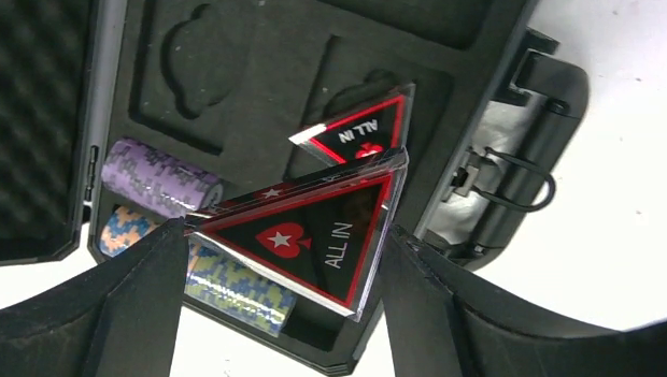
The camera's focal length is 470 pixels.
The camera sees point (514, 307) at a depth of 0.08 metres.
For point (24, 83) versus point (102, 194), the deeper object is point (102, 194).
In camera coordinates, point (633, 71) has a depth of 0.26 metres.
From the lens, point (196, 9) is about 0.26 metres away.
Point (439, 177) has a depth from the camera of 0.25 metres.
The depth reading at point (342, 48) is 0.24 metres.
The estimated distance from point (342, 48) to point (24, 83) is 0.19 metres.
